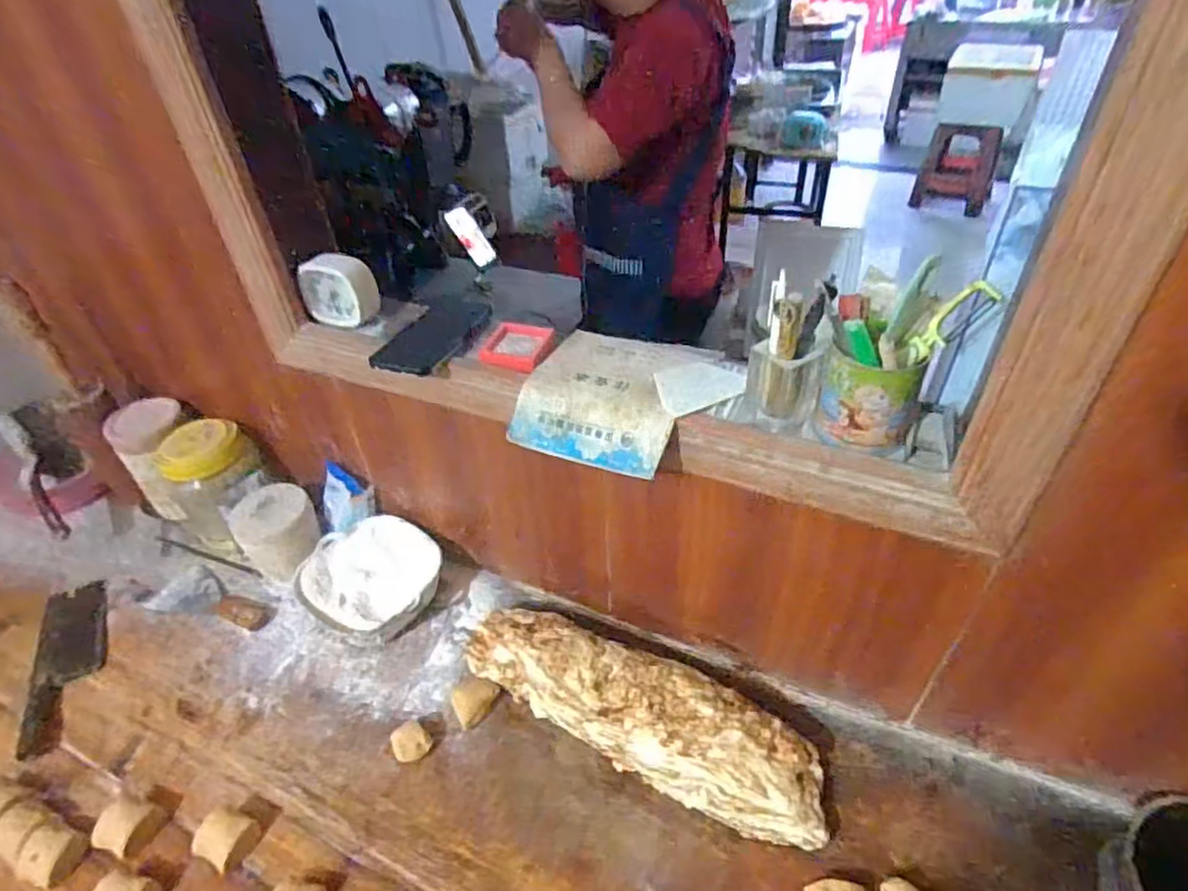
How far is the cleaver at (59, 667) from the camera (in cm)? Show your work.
Edge pixels: (85, 584), (50, 750)
True size ≈ 24.4 cm
Size in the image = √((85 − 50)² + (750 − 584)²) = 170 px
Focal length ≈ 660 px
Distance from the camera = focal length × true size / size in the image = 660 × 24.4 / 170 = 94.7 cm
